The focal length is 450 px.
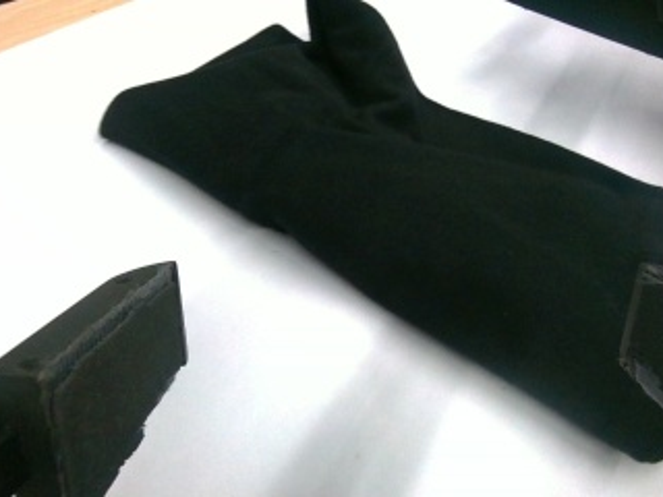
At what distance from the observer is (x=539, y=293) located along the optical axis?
198 mm

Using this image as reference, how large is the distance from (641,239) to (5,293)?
1.072 feet

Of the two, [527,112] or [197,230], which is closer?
[197,230]

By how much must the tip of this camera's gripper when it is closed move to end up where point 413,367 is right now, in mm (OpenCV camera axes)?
(18, 46, 85)

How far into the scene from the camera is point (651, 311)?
3.13 inches

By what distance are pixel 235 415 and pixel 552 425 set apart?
132mm

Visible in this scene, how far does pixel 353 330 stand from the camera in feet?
0.673

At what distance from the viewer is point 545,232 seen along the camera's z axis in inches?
9.50

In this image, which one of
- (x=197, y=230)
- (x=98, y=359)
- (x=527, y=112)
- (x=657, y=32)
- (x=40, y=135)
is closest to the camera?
(x=98, y=359)

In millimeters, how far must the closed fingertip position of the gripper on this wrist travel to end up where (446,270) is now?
102

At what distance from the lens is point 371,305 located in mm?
213

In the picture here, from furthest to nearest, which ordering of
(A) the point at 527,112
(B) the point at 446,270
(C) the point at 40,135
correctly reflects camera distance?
1. (A) the point at 527,112
2. (C) the point at 40,135
3. (B) the point at 446,270

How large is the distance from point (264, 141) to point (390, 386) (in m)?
0.139

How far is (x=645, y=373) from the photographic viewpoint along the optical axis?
3.20 inches

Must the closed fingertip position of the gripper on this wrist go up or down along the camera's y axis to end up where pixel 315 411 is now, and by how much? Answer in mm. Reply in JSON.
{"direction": "down", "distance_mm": 59}

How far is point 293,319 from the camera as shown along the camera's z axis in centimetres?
20.7

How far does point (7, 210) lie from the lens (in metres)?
0.231

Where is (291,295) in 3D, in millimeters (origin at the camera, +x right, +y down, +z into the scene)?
(-19, 22, 214)

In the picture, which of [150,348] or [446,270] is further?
[446,270]

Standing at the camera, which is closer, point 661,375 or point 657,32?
point 661,375

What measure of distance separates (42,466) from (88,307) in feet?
0.074

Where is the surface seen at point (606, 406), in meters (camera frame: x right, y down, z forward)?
(0.112, 0.065, 0.175)

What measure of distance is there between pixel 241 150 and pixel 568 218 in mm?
191

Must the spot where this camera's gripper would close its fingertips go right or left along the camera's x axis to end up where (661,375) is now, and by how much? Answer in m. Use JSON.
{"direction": "right", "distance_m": 0.042}

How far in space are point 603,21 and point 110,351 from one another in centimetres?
54.1

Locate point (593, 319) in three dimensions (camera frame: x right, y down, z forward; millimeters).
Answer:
(117, 32, 192)

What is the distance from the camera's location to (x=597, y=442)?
0.591ft
